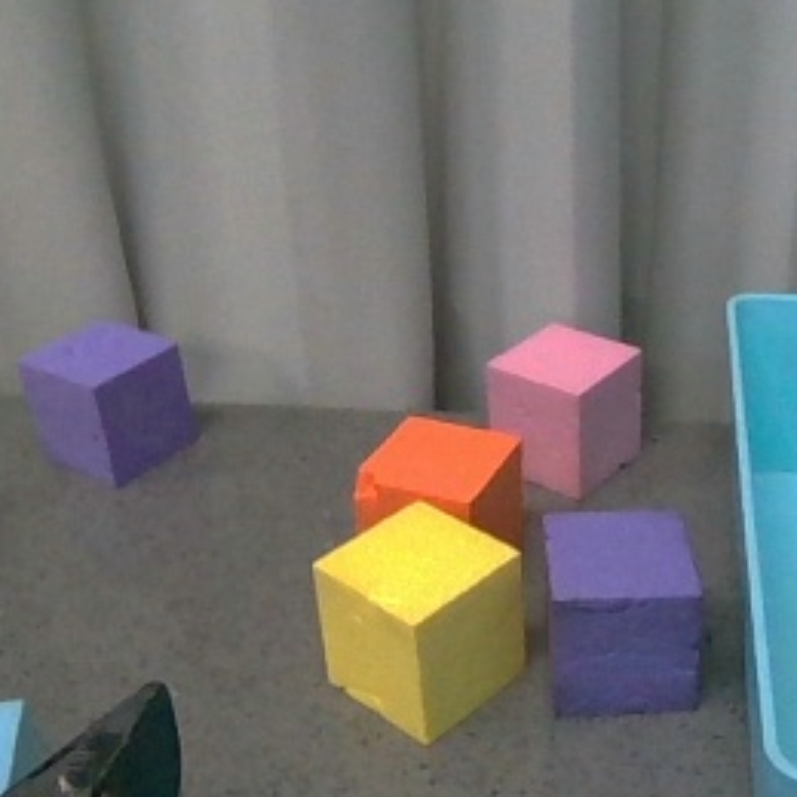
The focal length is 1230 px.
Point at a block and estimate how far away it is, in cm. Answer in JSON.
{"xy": [421, 614], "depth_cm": 45.4}
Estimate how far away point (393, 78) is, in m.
0.633
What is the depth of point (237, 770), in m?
0.471
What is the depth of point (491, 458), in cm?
55.4
